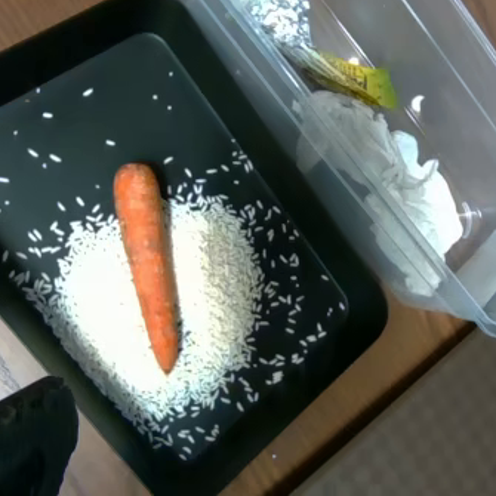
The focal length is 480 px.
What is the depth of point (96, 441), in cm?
29.7
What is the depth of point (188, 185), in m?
0.327
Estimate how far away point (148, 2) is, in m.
0.297
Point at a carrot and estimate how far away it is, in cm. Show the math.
Location: (136, 184)
Endpoints: (132, 163), (166, 372)
Span in pixels = √((166 − 132)² + (372 − 163)²) = 212 px
True span ≈ 13.2 cm
Depth = focal length × true span ÷ span in pixels = 480 × 13.2 ÷ 212 = 29.9 cm
